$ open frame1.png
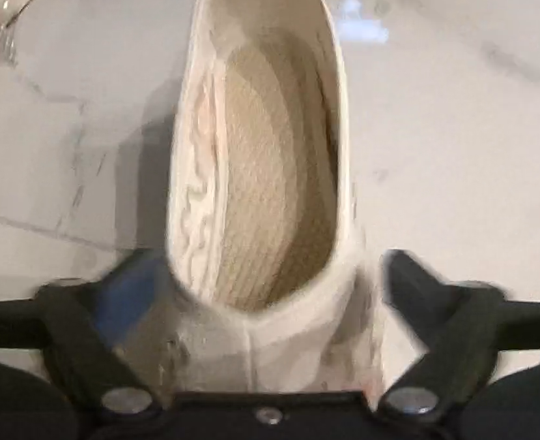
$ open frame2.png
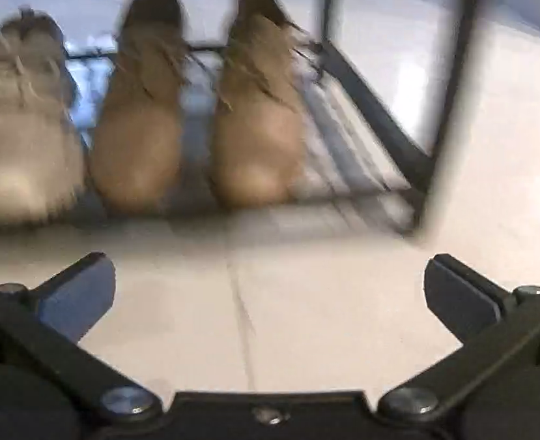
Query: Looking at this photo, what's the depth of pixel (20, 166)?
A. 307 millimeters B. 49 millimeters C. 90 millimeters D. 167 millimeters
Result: A
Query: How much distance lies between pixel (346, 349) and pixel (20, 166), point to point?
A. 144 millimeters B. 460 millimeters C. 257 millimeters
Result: C
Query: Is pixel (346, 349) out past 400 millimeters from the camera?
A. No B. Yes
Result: A
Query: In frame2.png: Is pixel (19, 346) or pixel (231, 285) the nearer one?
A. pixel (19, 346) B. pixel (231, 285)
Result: A
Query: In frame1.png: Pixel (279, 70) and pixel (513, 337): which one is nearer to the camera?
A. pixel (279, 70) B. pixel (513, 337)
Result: B
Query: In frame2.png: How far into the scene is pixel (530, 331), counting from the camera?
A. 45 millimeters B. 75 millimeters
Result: B
